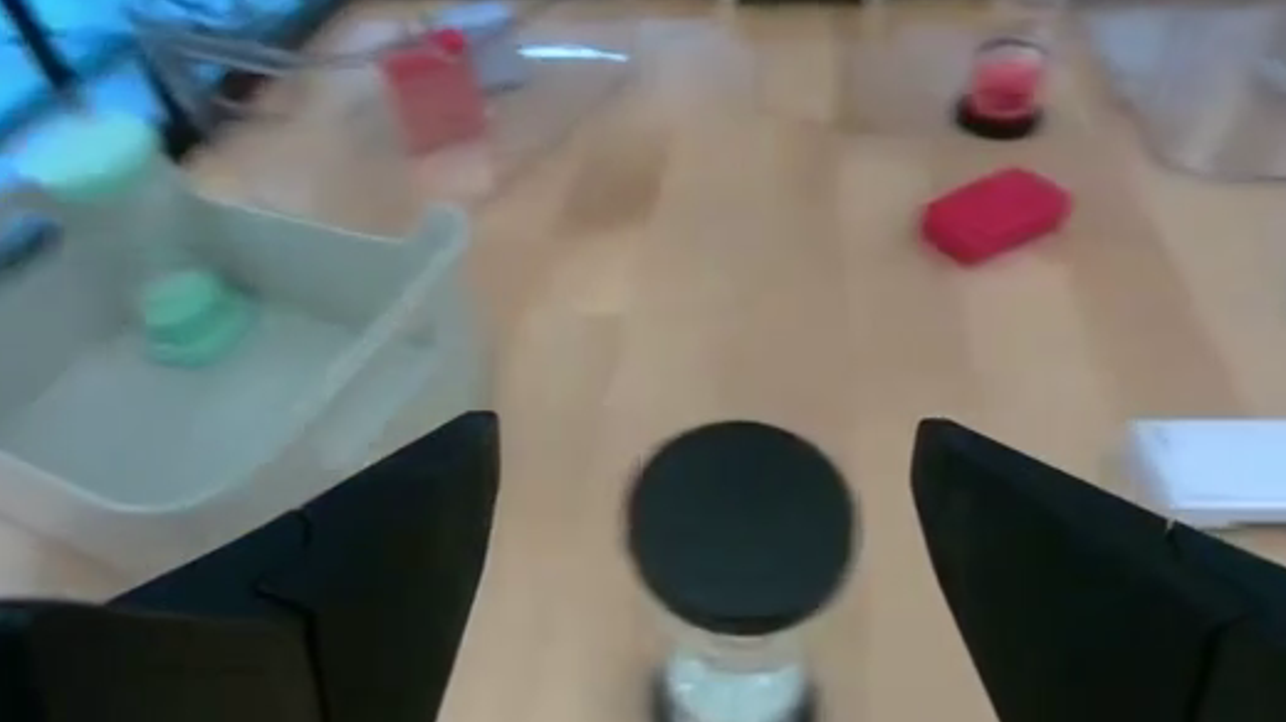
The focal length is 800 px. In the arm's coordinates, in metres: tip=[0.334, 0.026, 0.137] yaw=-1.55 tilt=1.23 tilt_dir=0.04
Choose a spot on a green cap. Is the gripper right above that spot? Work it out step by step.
Green cap: pixel (95, 157)
Spot straight below the gripper: (699, 639)
Gap right in the image ≈ -0.202 m
Gap up in the image ≈ 0.179 m
Image right, in the arm's axes = (cos(yaw), sin(yaw)) = (cos(-1.55), sin(-1.55)) = (0.021, -1.000)
Image up, in the arm's axes = (-sin(yaw), cos(yaw)) = (1.000, 0.021)
Move = gap right × image right + gap up × image up = -0.202 × (0.021, -1.000) + 0.179 × (1.000, 0.021) = (0.175, 0.206) m
Target = tip + move = (0.334, 0.026) + (0.175, 0.206) = (0.509, 0.232) m
Distance to move = √(0.175² + 0.206²) = 0.270 m
Lined up (within 0.02 m)? 0.270 ≥ 0.02, so no
